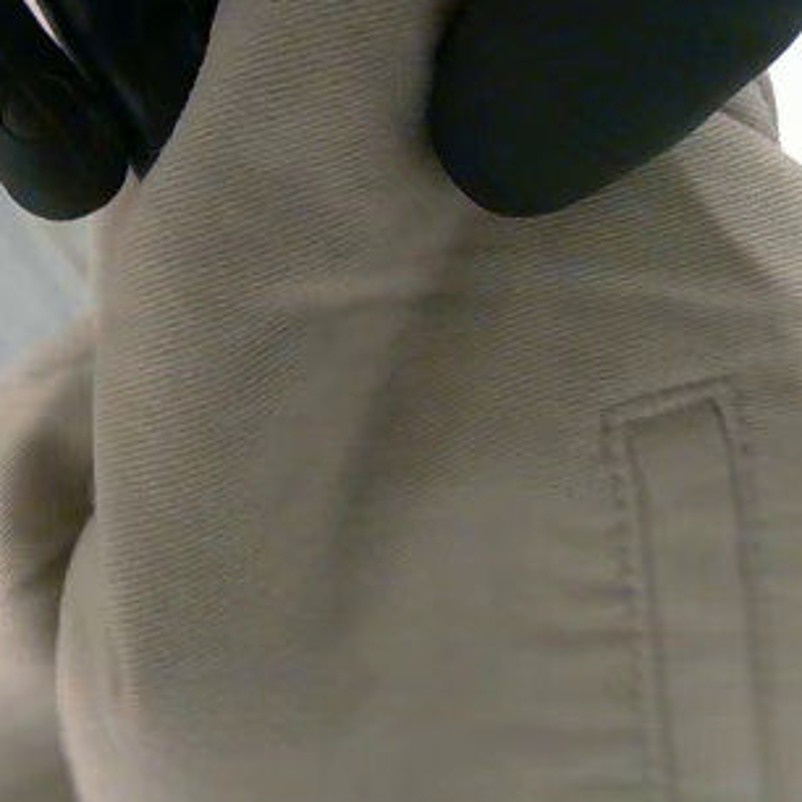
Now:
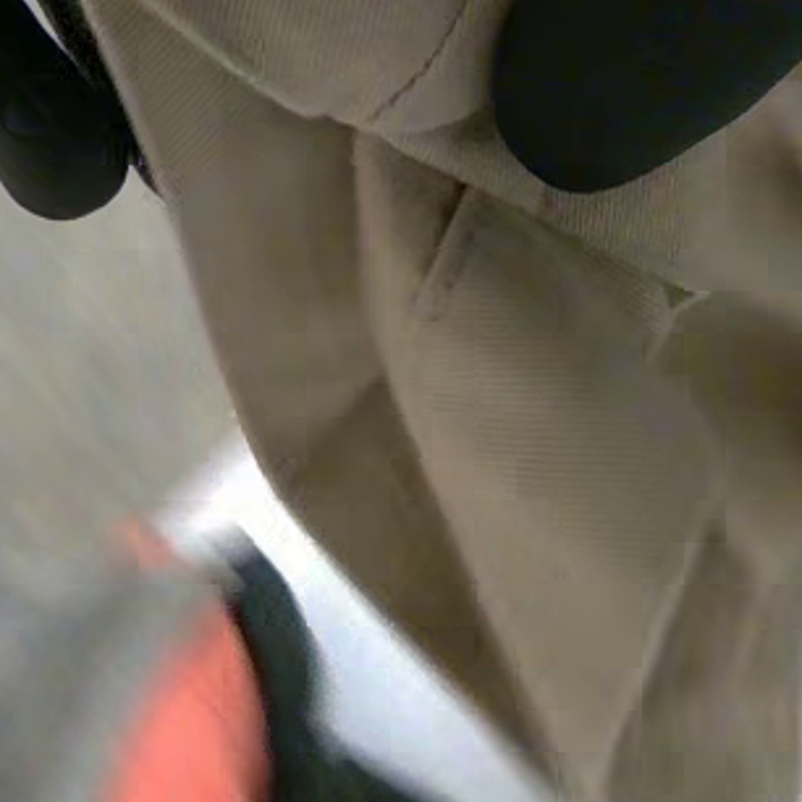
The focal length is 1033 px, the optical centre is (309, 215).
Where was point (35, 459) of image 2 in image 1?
out of view
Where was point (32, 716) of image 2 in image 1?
out of view
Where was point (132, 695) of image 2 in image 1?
out of view
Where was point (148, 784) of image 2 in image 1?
out of view
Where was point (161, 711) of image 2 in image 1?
out of view
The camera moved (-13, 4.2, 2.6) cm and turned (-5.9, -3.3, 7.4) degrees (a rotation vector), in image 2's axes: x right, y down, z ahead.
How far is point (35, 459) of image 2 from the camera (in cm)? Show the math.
Same point in image 1: out of view, so can't triangulate
Estimated depth ≈ 61.6 cm
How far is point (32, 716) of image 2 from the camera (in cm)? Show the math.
Same point in image 1: out of view, so can't triangulate
Estimated depth ≈ 34.4 cm
